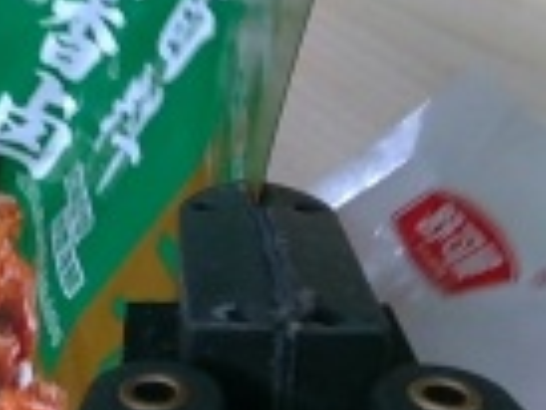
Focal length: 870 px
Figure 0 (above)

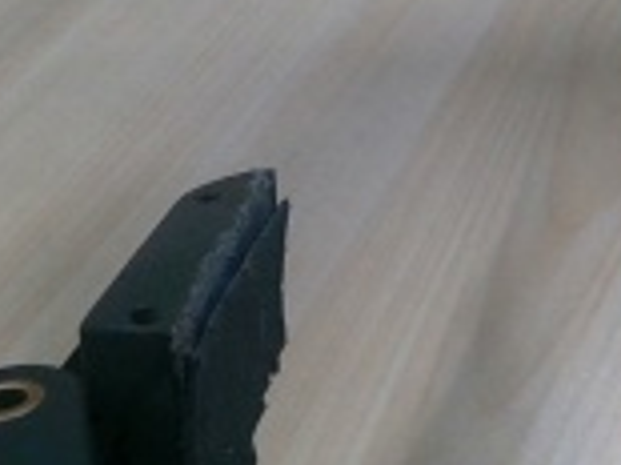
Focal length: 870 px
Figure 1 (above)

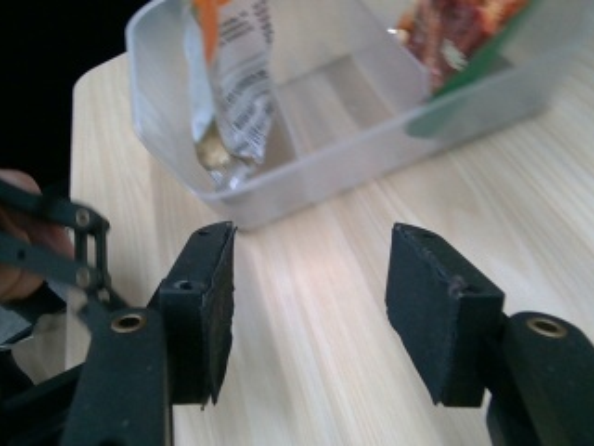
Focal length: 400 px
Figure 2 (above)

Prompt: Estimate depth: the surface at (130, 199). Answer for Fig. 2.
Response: 30.3 centimetres

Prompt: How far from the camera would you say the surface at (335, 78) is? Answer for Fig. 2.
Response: 31.2 centimetres

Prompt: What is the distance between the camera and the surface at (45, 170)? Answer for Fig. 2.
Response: 106.9 centimetres

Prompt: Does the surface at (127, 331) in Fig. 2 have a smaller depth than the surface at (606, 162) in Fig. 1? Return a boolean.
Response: true

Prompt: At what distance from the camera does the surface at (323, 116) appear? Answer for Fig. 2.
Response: 29.5 centimetres

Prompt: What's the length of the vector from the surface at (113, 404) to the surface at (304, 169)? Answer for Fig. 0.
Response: 20.9 centimetres

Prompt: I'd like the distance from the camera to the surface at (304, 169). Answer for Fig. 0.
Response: 27.5 centimetres

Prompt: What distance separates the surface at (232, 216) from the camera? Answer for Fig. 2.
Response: 23.4 centimetres

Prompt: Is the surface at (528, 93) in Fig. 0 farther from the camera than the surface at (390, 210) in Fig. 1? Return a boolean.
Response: true

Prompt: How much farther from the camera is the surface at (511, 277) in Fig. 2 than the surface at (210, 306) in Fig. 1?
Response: 12.4 centimetres

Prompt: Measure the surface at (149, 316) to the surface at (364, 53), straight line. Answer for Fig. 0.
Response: 21.2 centimetres

